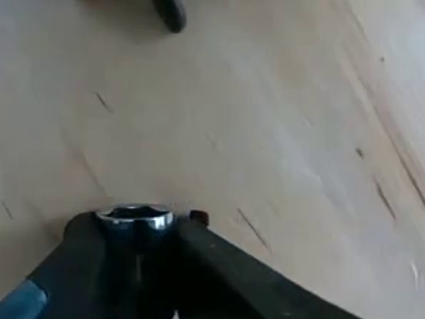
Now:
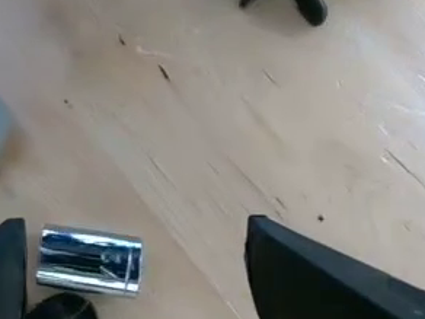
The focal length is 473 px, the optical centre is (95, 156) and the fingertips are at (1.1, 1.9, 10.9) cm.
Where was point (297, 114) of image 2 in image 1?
[126, 144]
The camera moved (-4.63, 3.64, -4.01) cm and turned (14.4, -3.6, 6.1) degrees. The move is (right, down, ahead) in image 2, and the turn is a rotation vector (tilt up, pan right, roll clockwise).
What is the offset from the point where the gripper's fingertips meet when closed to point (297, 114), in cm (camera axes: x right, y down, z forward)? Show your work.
Match in image 1: (126, 144)
Lens distortion: small
Corrected for the turn = (126, 144) rotated by (-14.4, 3.6, -6.1) degrees = (162, 260)
Shift in y = 260 - 114 = 146 px
Pixels from centre = 260 - 156 = 104 px
Depth = (focal length * move down - pixels from centre * move ahead) / shift = (473 * 3.64 - 104 * (-4.01)) / 146 = (1721.72 - (-417.04)) / 146 = 2138.76 / 146 = 14.6 cm
Right of the camera = (x - centre x) * depth / focal length = (297 - 95) * 14.6 / 473 = 6.2 cm
Down from the camera = (y - centre y) * depth / focal length = (114 - 156) * 14.6 / 473 = -1.3 cm
Offset = (right, down, depth) - fingertips = (6.2, -1.3, 14.6) - (1.1, 1.9, 10.9) = (5.1, -3.2, 3.7) cm
Is that point where the fingertips would close? no
